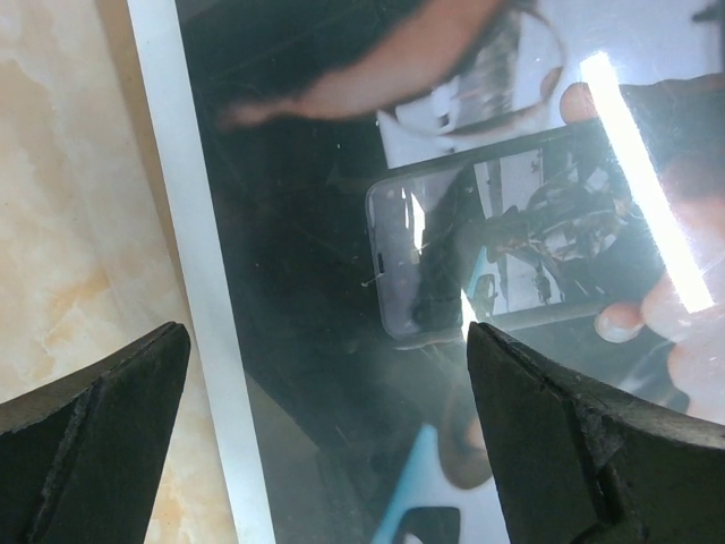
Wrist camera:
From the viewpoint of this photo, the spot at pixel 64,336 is 0.200 meters away.
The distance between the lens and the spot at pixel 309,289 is 0.191 meters.
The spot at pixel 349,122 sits 0.176 meters from the camera.
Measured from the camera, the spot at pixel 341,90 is 0.174 meters away.
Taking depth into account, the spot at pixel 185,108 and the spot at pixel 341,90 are 0.058 meters apart.
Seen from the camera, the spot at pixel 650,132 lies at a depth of 0.177 meters.
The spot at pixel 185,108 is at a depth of 0.177 meters.
